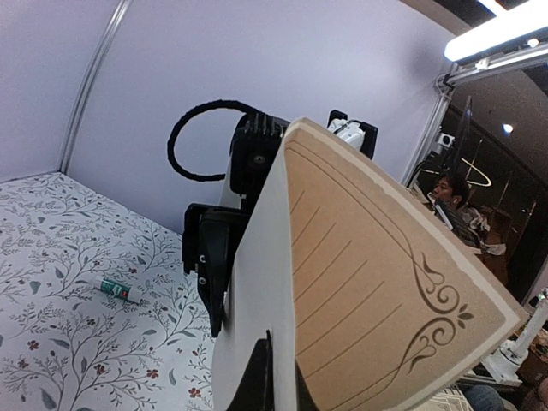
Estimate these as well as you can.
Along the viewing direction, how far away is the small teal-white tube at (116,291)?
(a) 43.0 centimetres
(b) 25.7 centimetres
a
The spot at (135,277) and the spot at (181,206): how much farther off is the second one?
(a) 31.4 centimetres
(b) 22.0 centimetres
a
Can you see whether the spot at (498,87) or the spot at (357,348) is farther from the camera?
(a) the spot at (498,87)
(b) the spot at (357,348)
a
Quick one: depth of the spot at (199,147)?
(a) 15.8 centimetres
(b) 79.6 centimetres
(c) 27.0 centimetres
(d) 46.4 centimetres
b
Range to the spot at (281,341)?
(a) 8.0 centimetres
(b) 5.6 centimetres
a
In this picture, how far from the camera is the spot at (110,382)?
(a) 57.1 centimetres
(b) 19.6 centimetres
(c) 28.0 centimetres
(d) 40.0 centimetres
c
